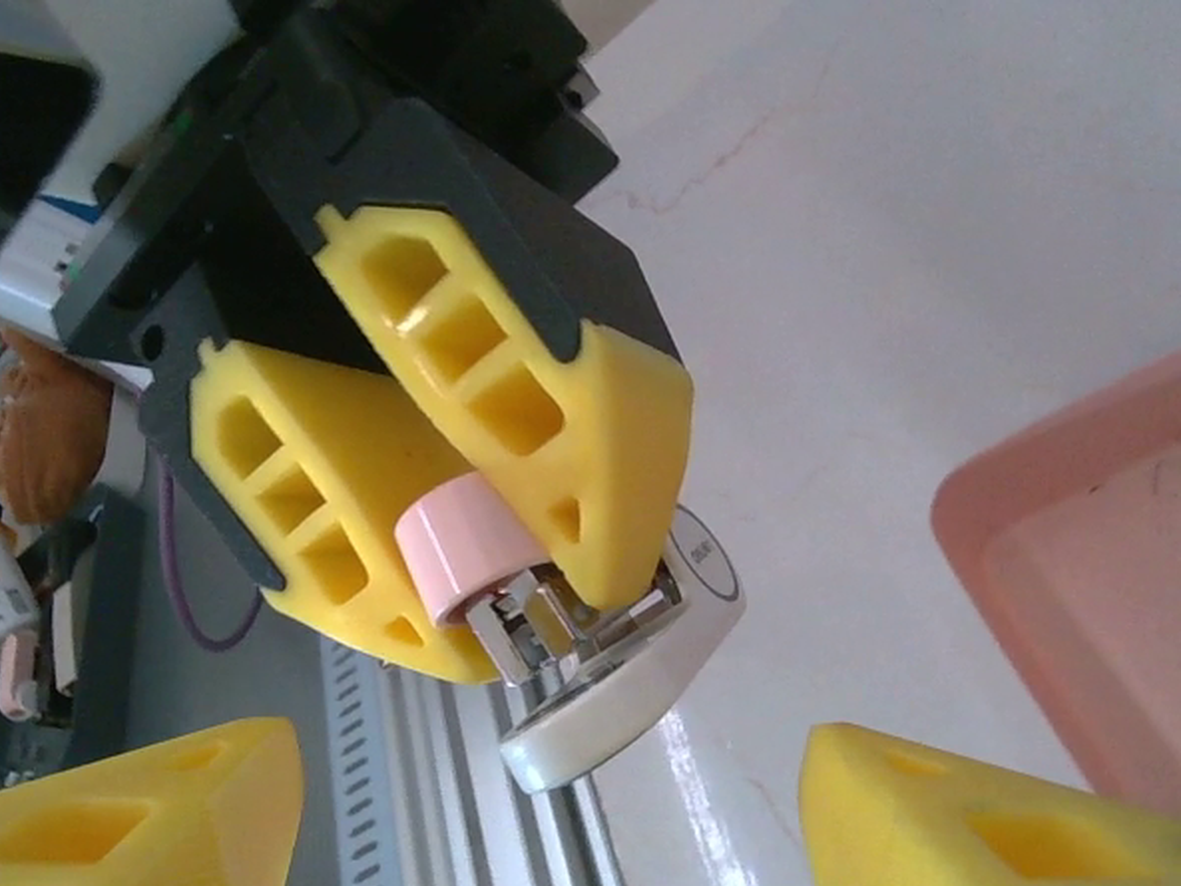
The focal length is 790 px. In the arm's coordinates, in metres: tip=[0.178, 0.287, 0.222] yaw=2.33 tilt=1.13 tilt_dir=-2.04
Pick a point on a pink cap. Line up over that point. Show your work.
Pink cap: at (461, 538)
Going straight down, the gripper lands at: (566, 762)
Error right in the image: about -0.008 m
Error up in the image: about 0.028 m
Image right, in the arm's axes = (cos(yaw), sin(yaw)) = (cos(2.33), sin(2.33)) = (-0.688, 0.725)
Image up, in the arm's axes = (-sin(yaw), cos(yaw)) = (-0.725, -0.688)
Move = error right * image right + error up * image up = -0.008 * (-0.688, 0.725) + 0.028 * (-0.725, -0.688) = (-0.015, -0.025) m
Goal = tip + move = (0.178, 0.287) + (-0.015, -0.025) = (0.163, 0.262) m
Distance to move = sqrt((-0.015)^2 + (-0.025)^2) = 0.029 m
Lined up already (within 0.02 m)? 0.029 >= 0.02, so no
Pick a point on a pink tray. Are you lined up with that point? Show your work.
Pink tray: at (1058, 522)
Going straight down, the gripper lands at: (566, 762)
Error right in the image: about 0.064 m
Error up in the image: about 0.106 m
Image right, in the arm's axes = (cos(yaw), sin(yaw)) = (cos(2.33), sin(2.33)) = (-0.688, 0.725)
Image up, in the arm's axes = (-sin(yaw), cos(yaw)) = (-0.725, -0.688)
Move = error right * image right + error up * image up = 0.064 * (-0.688, 0.725) + 0.106 * (-0.725, -0.688) = (-0.121, -0.027) m
Goal = tip + move = (0.178, 0.287) + (-0.121, -0.027) = (0.057, 0.260) m
Distance to move = sqrt((-0.121)^2 + (-0.027)^2) = 0.124 m
Lined up (within 0.02 m)? 0.124 >= 0.02, so no
